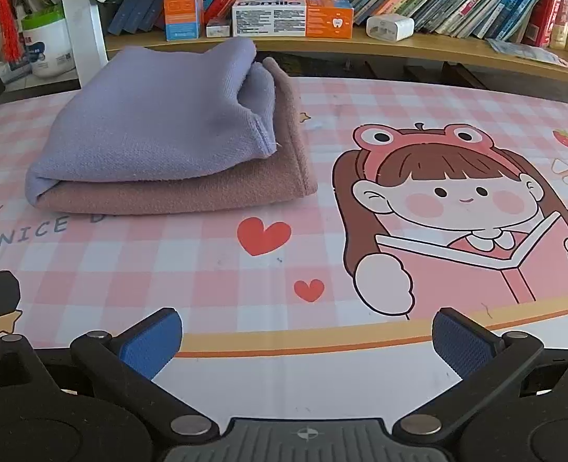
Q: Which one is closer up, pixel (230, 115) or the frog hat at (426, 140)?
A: pixel (230, 115)
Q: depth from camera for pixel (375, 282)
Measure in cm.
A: 22 centimeters
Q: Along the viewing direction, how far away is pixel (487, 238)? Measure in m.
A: 0.24 meters
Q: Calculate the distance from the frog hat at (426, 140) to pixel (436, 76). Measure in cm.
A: 40 centimeters
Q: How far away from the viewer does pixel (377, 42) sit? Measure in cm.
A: 42 centimeters
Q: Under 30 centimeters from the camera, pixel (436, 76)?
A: no
